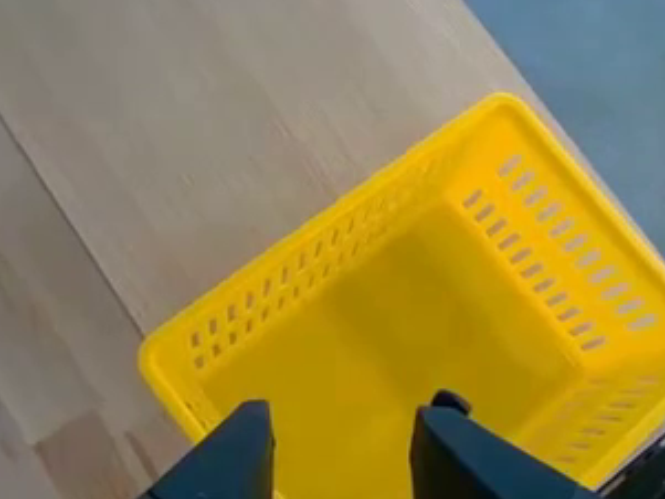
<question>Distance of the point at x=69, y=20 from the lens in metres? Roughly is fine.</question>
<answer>0.44 metres</answer>
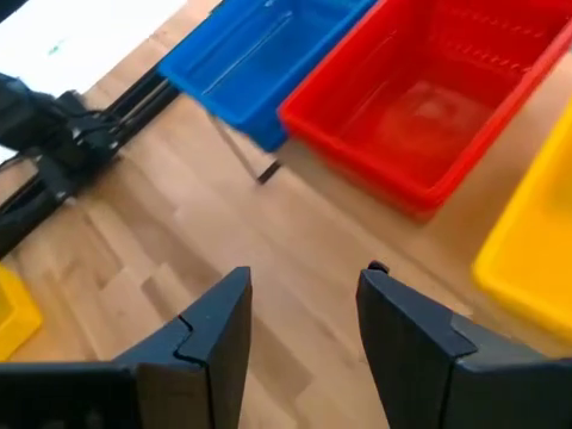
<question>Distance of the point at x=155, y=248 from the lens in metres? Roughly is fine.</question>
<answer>0.49 metres</answer>
